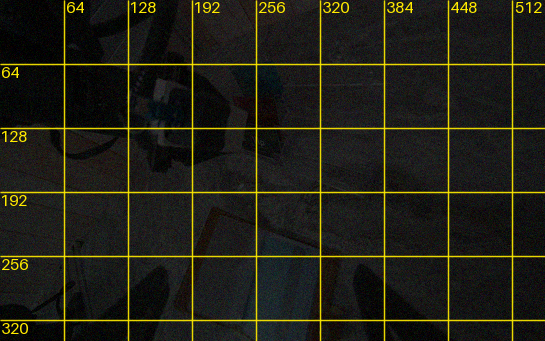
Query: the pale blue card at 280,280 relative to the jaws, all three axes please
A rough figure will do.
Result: right: 2 cm, down: 10 cm, forward: 6 cm
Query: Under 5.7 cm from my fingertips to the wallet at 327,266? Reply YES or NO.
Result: NO
